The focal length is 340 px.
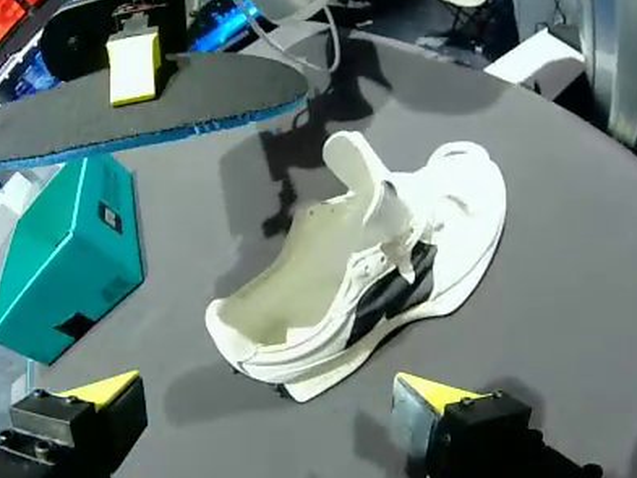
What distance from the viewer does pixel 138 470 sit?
0.967ft

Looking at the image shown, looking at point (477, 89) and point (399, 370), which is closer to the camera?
point (399, 370)

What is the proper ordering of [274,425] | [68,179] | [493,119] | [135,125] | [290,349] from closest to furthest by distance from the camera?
[135,125], [290,349], [274,425], [493,119], [68,179]

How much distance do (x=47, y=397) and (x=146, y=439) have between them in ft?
1.152

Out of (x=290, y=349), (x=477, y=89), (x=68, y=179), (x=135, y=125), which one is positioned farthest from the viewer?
(x=68, y=179)

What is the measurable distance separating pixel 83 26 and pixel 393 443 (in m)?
0.392

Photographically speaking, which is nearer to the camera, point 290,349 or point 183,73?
point 183,73

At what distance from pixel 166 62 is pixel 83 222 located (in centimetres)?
35.5

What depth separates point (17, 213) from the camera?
3.356m

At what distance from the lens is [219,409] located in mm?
311

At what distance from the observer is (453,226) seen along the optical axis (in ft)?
0.841

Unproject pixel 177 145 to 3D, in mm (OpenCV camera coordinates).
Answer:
(-303, -209, 685)

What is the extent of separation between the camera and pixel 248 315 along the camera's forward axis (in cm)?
24.4

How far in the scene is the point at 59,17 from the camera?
14.9 cm

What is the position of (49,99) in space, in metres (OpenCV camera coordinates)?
(-0.138, -0.077, 0.128)

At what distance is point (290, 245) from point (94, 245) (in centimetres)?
31.6

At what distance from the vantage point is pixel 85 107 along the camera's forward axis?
0.407 feet

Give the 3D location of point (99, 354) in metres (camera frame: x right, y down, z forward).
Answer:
(-0.332, 0.175, 0.426)

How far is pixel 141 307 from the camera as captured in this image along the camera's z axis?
0.443m

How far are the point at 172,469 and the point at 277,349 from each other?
22.2cm

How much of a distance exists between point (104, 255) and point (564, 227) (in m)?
0.558

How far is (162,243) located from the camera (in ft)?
1.648
